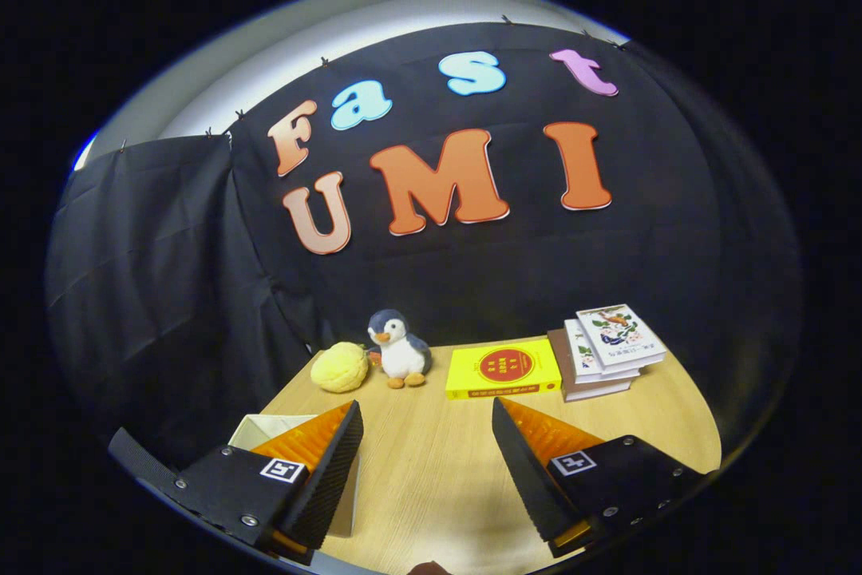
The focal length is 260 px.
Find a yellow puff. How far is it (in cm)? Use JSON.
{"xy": [339, 367], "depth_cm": 65.1}
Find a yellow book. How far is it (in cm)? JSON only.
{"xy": [503, 370], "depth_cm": 56.2}
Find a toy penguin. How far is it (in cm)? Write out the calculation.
Location: (399, 349)
Edges: (380, 355), (421, 340)
Size in the image = sqrt((421 - 380)**2 + (355 - 340)**2) = 44 px
True size ~ 11.5 cm
Distance = focal length * true size / size in the image = 260 * 11.5 / 44 = 68.0 cm
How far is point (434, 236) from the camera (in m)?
0.773
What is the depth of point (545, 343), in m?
0.615
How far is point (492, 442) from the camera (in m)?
0.412
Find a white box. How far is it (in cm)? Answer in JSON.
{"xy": [265, 430], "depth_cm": 37.8}
